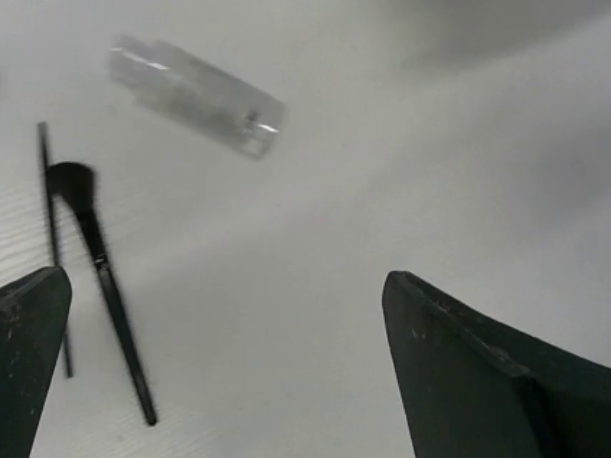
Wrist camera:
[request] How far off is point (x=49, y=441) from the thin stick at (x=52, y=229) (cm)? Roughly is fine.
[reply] 13 centimetres
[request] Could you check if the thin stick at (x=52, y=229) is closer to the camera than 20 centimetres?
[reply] no
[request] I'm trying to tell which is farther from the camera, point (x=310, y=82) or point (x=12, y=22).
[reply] point (x=310, y=82)
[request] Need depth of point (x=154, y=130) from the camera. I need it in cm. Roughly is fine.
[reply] 37 centimetres
